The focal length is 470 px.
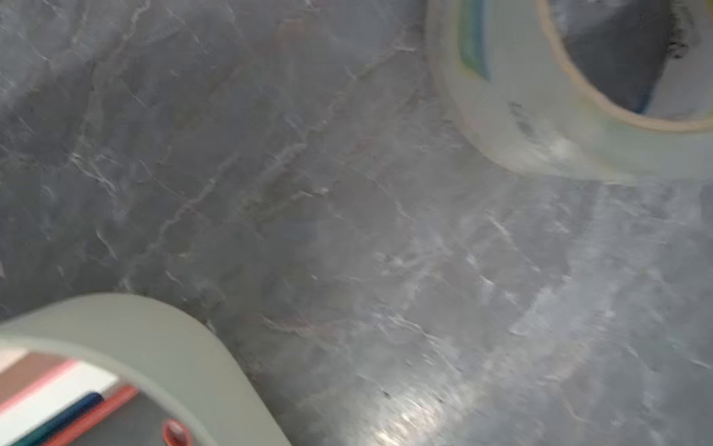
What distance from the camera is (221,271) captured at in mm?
160

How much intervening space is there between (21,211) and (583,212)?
200mm

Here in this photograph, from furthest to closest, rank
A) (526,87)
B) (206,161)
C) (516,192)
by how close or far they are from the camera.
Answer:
(516,192)
(206,161)
(526,87)

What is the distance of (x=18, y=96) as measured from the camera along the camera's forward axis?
14.5cm

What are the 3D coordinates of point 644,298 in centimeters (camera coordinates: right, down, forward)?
(10.4, 2.6, 18.8)

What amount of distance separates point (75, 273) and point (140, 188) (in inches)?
1.41

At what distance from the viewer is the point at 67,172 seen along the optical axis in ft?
0.49

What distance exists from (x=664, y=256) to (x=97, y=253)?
206 mm

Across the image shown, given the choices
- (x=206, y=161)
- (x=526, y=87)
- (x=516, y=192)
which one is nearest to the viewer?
(x=526, y=87)

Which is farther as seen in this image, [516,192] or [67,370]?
[516,192]

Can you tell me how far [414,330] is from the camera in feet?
0.57

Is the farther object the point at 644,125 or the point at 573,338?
the point at 573,338

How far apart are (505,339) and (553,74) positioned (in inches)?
3.61

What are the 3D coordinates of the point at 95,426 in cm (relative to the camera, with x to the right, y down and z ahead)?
(-8.1, 5.9, 13.4)

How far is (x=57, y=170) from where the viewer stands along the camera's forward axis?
0.15 m

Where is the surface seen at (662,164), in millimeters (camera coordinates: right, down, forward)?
(78, -14, 133)

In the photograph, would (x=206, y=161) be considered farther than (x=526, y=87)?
Yes

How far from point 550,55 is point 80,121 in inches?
5.73

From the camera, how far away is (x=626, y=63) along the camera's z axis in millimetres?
183

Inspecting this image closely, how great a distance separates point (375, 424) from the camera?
0.564 feet

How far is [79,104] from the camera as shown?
0.488ft

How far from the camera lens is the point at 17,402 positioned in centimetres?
13.3
